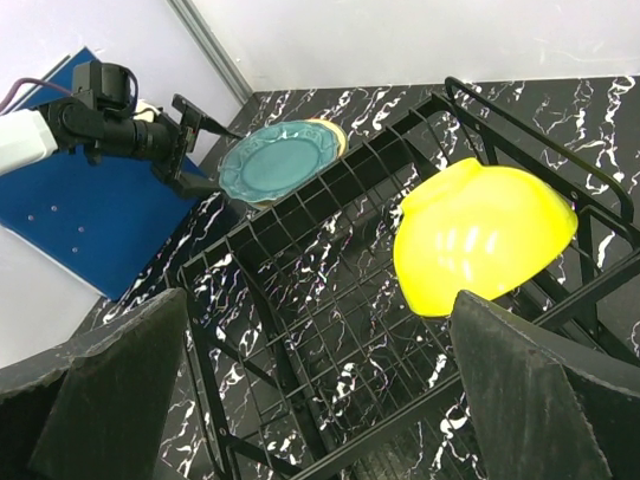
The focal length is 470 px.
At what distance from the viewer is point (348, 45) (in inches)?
31.85

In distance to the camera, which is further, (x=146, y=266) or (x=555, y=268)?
(x=146, y=266)

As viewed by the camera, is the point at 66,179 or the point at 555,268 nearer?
the point at 555,268

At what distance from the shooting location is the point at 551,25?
61.6cm

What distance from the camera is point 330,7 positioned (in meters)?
0.757

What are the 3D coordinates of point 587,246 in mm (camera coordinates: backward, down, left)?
(-306, 4, -178)

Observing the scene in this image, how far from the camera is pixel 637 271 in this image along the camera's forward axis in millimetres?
238

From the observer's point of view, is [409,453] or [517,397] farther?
[409,453]

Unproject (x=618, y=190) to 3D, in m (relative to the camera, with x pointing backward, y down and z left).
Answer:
(-0.235, -0.025, -0.152)

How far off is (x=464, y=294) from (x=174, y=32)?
0.930m

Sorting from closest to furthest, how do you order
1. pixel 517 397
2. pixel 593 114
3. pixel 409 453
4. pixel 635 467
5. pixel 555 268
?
pixel 635 467 → pixel 517 397 → pixel 409 453 → pixel 555 268 → pixel 593 114

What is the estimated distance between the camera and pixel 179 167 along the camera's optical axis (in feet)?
2.244

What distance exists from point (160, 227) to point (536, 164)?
681 millimetres

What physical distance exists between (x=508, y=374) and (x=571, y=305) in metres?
0.158

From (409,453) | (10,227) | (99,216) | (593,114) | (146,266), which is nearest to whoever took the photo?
(409,453)

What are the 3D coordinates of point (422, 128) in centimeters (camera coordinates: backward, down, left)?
(-73.8, -17.8, -16.4)

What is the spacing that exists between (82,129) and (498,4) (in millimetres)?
566

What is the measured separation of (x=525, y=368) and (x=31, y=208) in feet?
2.422

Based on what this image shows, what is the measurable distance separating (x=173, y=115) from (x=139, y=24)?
0.170 meters

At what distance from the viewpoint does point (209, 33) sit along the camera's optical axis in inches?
36.95

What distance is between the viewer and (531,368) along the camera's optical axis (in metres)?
0.092

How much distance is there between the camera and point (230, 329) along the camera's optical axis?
66.0 centimetres

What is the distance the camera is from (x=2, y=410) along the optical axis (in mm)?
65
